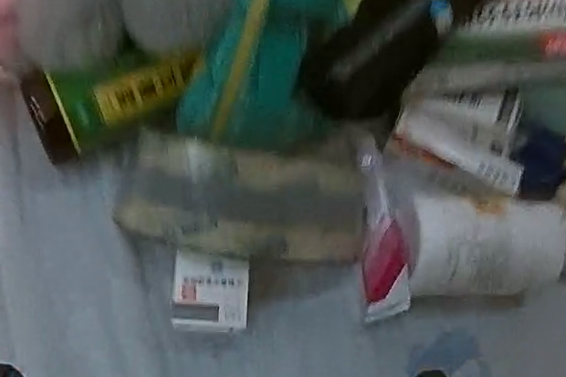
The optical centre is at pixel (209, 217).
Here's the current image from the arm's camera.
Report the vector from the camera to the small white card packet as three numbers in millimeters, with axes x right, y down, z forward.

(0, 26, 224)

position of the white tube wrt camera, x right, y down, z forward, units millimeters?

(123, 5, 222)

Hey, could you tell me where the flat camouflage-print pouch sits relative to the gripper camera? Give me x, y, z in millimeters, with the axes defined as x right, y down, z forward.

(11, -13, 215)

